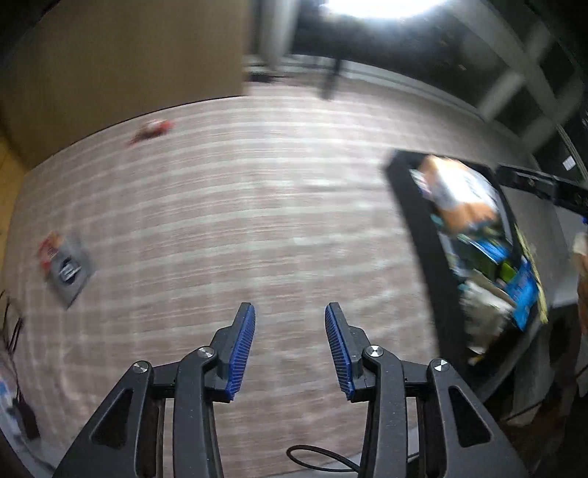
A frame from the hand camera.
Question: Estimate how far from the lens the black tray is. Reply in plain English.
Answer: The depth is 25.5 cm.

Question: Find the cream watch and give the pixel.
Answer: I'd need a view that shows the cream watch, and this one doesn't.

